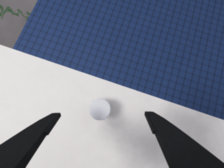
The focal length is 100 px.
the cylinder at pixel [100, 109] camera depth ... 147 millimeters
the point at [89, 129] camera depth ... 175 millimeters
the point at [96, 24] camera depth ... 204 millimeters
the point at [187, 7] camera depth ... 214 millimeters
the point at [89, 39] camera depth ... 199 millimeters
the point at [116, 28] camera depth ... 203 millimeters
